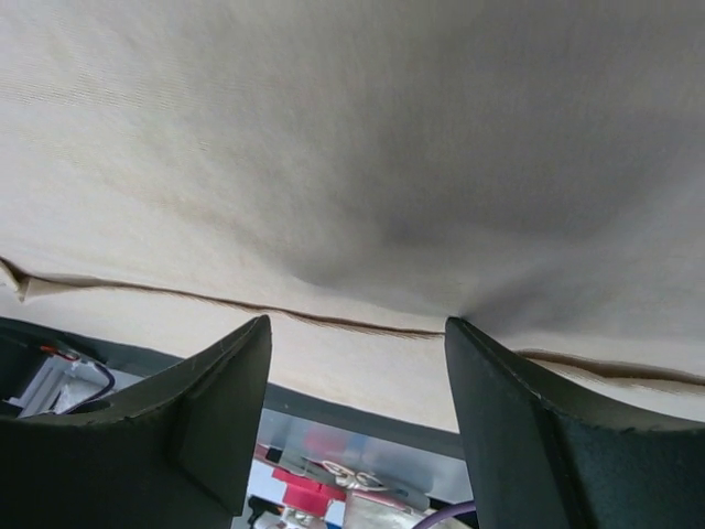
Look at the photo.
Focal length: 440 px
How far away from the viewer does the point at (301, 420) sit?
42.3 centimeters
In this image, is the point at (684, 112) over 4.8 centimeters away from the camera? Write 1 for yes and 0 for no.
1
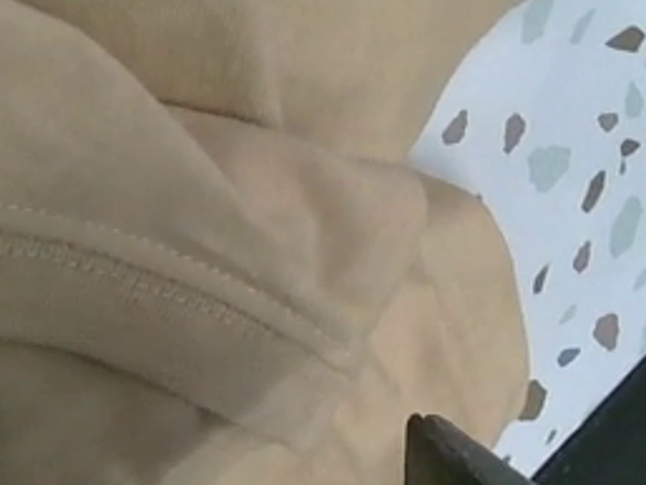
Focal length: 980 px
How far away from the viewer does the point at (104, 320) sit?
13.6 centimeters
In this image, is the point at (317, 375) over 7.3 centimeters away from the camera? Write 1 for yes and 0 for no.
1
